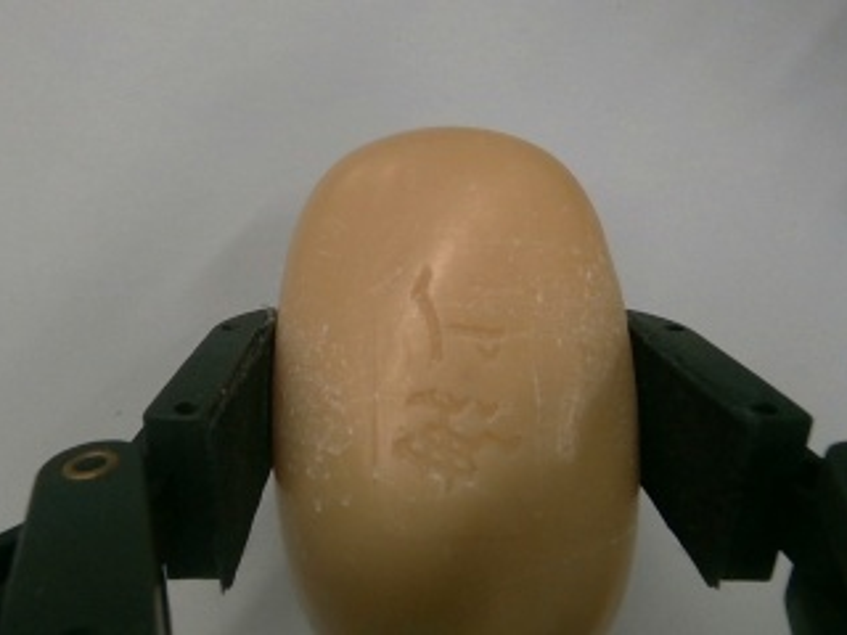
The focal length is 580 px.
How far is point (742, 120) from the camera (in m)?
0.16
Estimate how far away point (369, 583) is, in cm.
7.4
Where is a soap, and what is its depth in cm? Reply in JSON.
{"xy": [456, 403], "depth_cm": 7.4}
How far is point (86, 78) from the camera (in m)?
0.17
